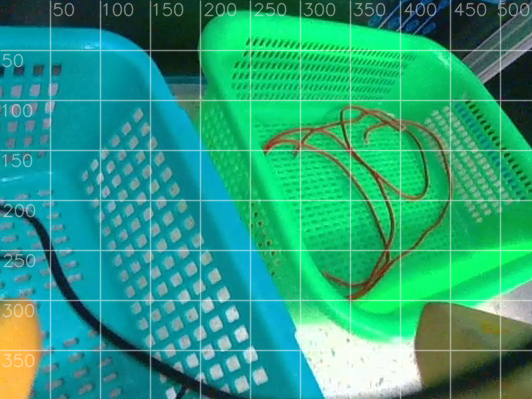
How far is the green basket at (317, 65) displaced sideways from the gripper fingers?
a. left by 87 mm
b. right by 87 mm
b
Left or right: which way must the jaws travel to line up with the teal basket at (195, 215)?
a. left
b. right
a
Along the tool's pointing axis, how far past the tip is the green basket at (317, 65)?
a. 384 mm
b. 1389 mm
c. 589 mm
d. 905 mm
a
